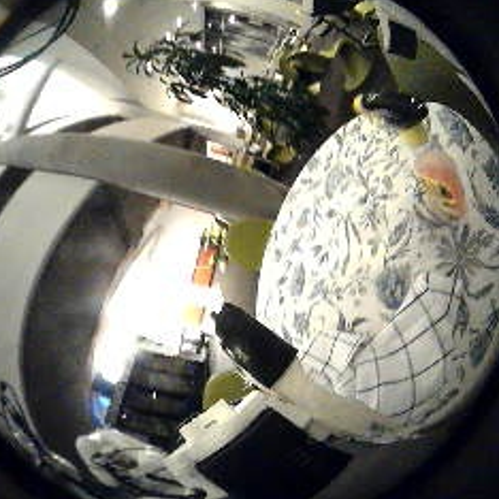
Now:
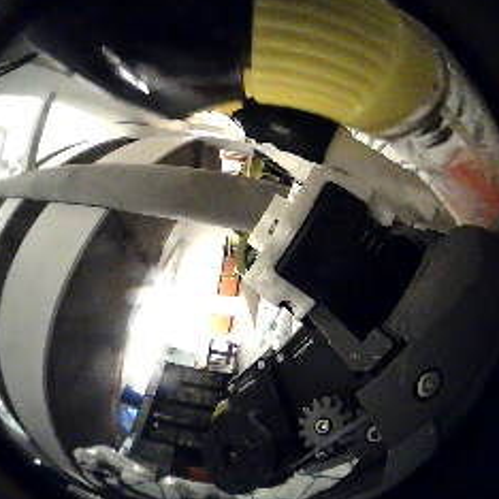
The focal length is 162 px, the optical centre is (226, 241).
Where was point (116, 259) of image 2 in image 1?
[98, 235]
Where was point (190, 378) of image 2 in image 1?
[163, 365]
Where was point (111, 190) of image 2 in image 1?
[105, 163]
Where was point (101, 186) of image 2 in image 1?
[94, 157]
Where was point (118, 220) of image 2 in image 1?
[106, 195]
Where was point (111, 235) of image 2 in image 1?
[97, 210]
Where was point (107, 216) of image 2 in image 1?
[97, 189]
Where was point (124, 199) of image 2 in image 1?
[117, 173]
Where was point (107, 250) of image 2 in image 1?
[91, 225]
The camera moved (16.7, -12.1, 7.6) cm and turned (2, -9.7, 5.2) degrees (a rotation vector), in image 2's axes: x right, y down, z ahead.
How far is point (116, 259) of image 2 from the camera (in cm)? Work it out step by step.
Same point in image 1: (98, 235)
Lens distortion: too large to triangulate
Estimated depth ≈ 198.9 cm
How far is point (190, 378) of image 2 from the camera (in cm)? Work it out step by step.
Same point in image 1: (163, 365)
Lens distortion: too large to triangulate
Estimated depth ≈ 300.8 cm
